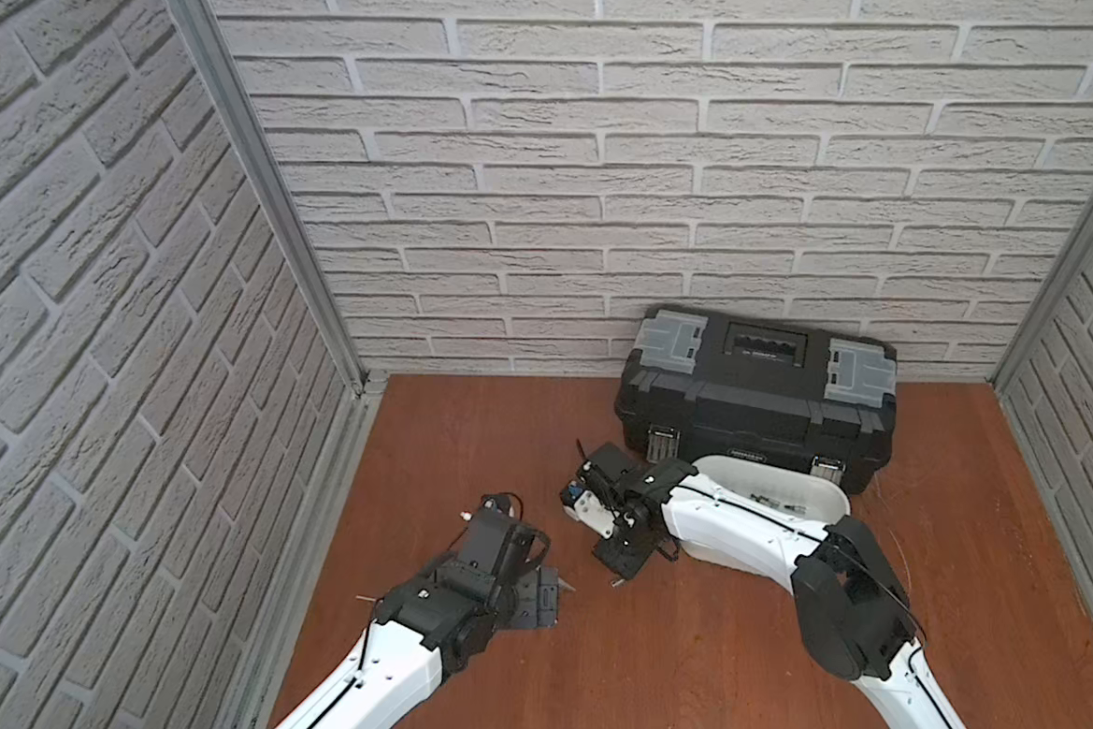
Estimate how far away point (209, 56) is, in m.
0.818
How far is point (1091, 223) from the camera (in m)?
0.987
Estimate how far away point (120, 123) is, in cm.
69.7
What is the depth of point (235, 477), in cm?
90.7
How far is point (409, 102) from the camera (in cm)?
89.1
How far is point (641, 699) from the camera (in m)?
0.869
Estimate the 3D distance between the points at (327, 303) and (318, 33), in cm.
41.4
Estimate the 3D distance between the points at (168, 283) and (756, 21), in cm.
75.0
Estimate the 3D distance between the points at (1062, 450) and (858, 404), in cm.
40.6
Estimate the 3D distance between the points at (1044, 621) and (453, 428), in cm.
94.8
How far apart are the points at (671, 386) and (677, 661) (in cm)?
38.6
